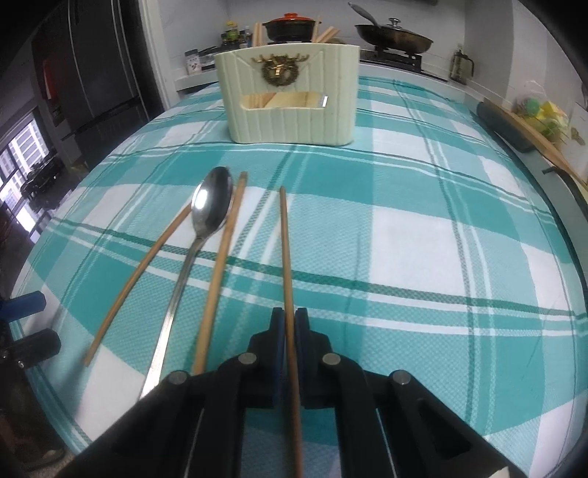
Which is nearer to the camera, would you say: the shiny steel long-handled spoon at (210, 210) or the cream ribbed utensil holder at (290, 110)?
the shiny steel long-handled spoon
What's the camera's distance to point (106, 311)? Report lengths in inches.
5.2 in
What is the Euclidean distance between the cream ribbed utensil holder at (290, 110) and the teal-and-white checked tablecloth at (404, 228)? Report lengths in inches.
6.7 in
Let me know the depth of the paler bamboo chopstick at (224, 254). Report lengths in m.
0.152 m
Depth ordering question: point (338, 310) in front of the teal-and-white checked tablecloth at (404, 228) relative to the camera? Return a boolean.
true
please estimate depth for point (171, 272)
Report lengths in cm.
15.0 cm
